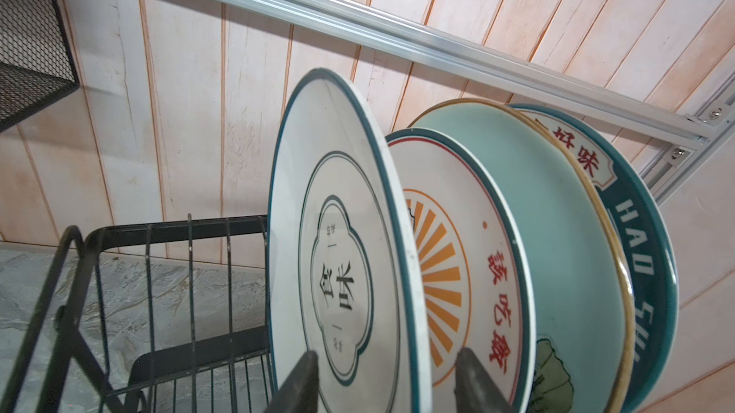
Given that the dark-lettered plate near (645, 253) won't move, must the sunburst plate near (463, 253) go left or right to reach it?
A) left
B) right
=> B
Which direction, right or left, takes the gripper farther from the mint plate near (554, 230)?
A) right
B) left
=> B
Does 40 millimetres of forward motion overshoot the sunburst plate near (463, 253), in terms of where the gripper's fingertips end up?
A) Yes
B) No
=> B
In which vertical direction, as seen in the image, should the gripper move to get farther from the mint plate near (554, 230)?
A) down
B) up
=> A
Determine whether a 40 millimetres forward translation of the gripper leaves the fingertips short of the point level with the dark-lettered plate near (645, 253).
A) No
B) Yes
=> B
